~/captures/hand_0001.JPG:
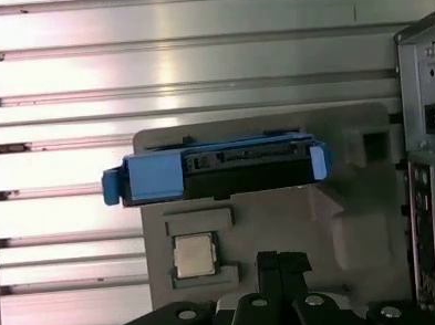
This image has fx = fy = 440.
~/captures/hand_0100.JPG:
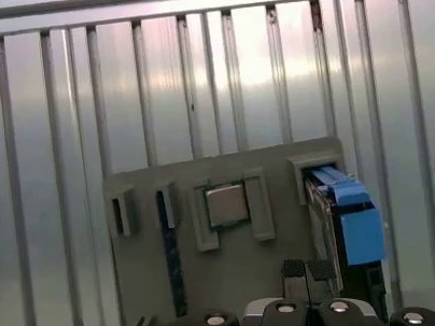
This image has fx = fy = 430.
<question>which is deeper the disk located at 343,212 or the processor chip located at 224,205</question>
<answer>the processor chip</answer>
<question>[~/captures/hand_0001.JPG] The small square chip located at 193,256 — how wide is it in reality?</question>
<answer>around 3.3 cm</answer>
